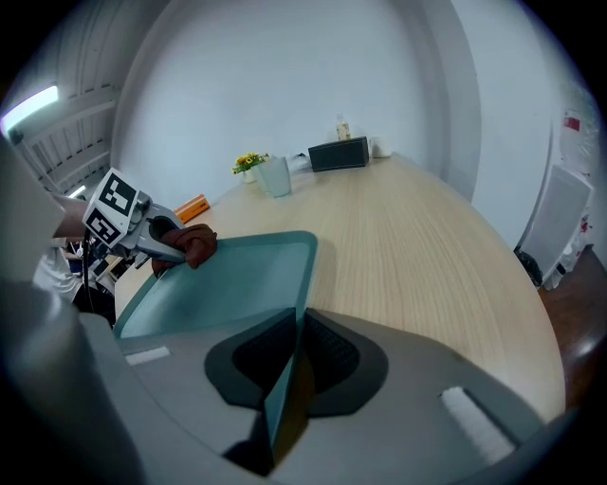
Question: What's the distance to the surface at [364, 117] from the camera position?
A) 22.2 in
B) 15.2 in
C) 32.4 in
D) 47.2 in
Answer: A

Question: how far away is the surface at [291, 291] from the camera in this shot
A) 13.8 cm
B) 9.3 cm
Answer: A

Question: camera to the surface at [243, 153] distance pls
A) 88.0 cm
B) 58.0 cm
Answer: A

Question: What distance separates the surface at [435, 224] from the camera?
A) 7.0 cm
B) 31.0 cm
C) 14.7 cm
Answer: C

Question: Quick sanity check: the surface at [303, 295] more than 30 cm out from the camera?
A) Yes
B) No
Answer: B

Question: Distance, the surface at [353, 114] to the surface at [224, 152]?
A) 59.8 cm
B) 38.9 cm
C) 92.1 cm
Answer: C

